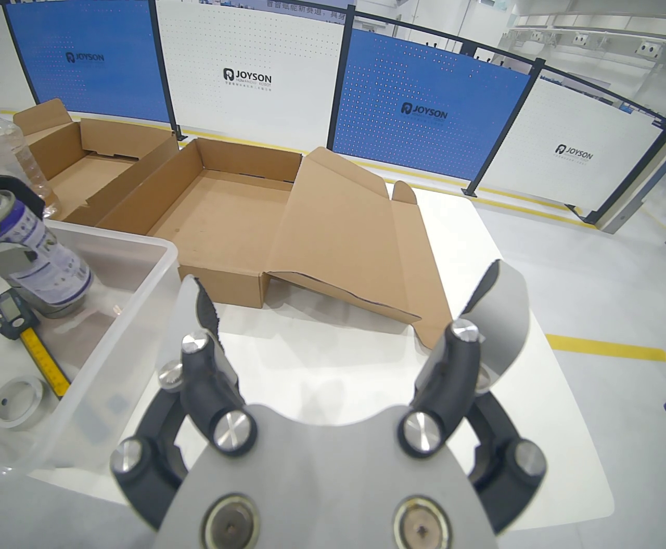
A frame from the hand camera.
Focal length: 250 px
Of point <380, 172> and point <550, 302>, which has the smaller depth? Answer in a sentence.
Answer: Of point <380, 172> and point <550, 302>, the lower depth value goes to point <550, 302>.
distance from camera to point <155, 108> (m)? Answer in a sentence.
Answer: Point <155, 108> lies at roughly 2.19 m from the camera.
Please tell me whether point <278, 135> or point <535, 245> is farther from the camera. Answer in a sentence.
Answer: When point <278, 135> and point <535, 245> are compared by camera distance, the farther is point <278, 135>.
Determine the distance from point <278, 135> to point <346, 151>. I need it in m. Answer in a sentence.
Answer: Between point <278, 135> and point <346, 151>, the distance is 0.66 m.
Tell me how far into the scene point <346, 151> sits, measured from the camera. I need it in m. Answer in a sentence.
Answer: Measured from the camera, point <346, 151> is 2.38 m away.
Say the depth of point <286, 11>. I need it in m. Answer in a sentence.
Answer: The camera depth at point <286, 11> is 1.80 m.
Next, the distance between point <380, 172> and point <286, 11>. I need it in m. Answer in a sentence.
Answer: The straight-line distance between point <380, 172> and point <286, 11> is 1.49 m.
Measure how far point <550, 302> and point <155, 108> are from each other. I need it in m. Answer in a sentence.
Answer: Point <550, 302> and point <155, 108> are 3.56 m apart.
